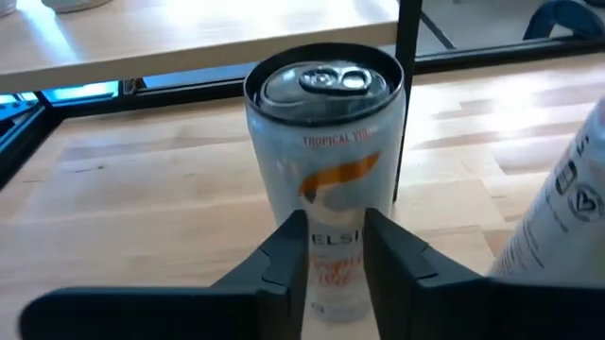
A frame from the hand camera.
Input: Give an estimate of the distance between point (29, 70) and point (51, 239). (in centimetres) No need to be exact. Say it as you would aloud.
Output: seventeen centimetres
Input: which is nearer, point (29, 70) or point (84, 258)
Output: point (29, 70)
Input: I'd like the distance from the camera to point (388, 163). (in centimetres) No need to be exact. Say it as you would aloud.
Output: eleven centimetres
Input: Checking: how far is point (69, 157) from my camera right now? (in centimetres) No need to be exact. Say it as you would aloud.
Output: thirty-five centimetres
